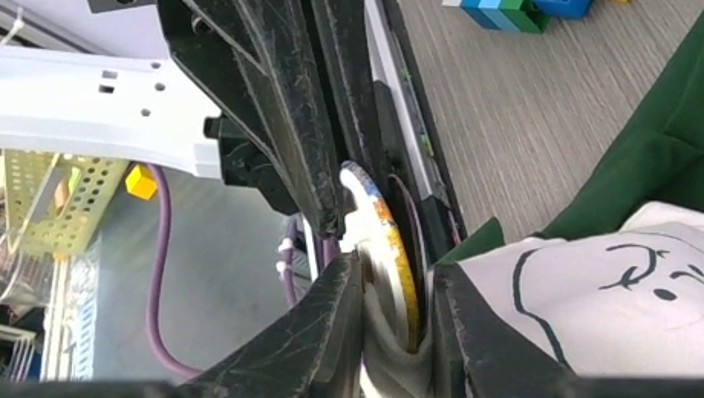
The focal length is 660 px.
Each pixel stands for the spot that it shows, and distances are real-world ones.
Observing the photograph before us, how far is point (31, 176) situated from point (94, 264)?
14.9 centimetres

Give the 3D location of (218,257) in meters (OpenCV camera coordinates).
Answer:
(-0.125, 0.056, 0.644)

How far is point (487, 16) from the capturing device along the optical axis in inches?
18.43

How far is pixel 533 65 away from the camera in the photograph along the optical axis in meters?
0.45

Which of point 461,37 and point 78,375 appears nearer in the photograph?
point 461,37

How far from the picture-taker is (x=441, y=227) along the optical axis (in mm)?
450

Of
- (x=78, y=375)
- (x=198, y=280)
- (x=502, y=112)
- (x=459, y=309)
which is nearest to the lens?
(x=459, y=309)

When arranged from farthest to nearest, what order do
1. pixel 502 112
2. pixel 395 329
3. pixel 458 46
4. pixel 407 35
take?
pixel 407 35 → pixel 458 46 → pixel 502 112 → pixel 395 329

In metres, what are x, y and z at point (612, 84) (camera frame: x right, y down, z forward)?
(0.161, -0.070, 0.395)

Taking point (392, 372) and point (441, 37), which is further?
point (441, 37)

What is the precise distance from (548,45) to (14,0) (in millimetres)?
532

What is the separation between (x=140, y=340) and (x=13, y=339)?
209.9cm

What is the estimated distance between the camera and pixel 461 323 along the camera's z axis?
10.1cm

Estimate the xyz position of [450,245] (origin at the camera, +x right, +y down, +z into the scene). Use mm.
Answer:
(68, 32, 446)

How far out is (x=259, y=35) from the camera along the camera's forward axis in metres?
0.14

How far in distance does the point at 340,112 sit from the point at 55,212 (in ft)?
2.44

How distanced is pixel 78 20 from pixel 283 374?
711 millimetres

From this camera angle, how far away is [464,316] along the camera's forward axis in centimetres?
10.6

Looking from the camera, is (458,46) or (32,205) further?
(32,205)

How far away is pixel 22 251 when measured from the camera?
0.82 m

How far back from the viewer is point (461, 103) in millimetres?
484

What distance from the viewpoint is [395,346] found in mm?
129

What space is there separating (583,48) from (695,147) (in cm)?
11.7
